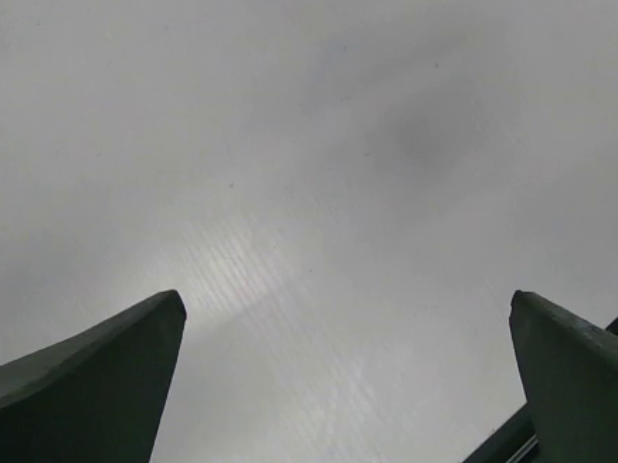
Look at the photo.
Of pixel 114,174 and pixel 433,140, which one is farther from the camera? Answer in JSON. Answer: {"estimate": "pixel 433,140"}
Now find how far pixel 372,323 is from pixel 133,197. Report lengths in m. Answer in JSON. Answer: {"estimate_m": 0.175}
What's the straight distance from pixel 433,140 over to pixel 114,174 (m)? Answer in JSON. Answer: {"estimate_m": 0.227}
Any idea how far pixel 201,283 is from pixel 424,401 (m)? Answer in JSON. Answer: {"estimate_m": 0.176}
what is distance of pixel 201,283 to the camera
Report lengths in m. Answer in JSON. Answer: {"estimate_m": 0.349}
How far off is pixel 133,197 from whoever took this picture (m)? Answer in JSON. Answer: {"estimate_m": 0.343}
